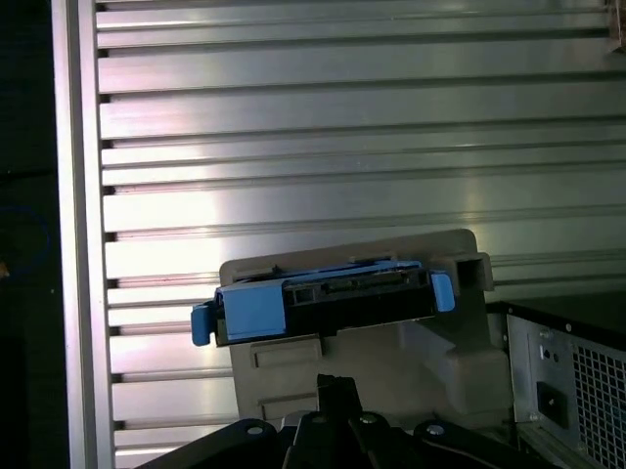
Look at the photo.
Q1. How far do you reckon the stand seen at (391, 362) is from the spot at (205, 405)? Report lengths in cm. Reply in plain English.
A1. Somewhere around 16.0 centimeters.

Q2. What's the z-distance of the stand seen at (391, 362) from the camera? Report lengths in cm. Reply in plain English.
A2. 32.2 centimeters or so.

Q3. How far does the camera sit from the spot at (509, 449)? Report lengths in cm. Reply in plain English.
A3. 9.6 centimeters.

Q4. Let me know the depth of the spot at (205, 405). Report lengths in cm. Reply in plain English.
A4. That's 32.4 centimeters.

